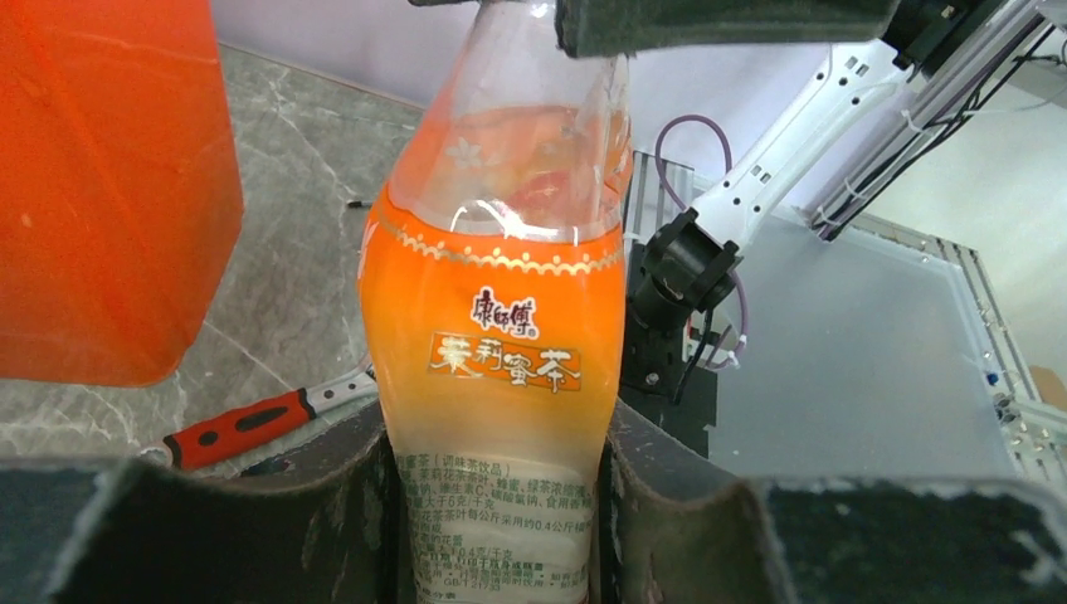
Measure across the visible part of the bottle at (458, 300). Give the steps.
Real span ≈ 4.3 cm
Opposite edges: (360, 296), (623, 308)
Span in pixels = √((623 - 360)² + (308 - 296)²) = 263 px
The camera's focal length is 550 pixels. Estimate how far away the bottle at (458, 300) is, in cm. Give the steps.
Depth = focal length × real span / span in pixels = 550 × 4.3 / 263 = 9.0 cm
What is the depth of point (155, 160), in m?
0.356
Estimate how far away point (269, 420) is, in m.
0.444
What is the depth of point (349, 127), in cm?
68.6
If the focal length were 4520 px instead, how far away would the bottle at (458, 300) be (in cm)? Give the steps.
Depth = focal length × real span / span in pixels = 4520 × 4.3 / 263 = 73.9 cm
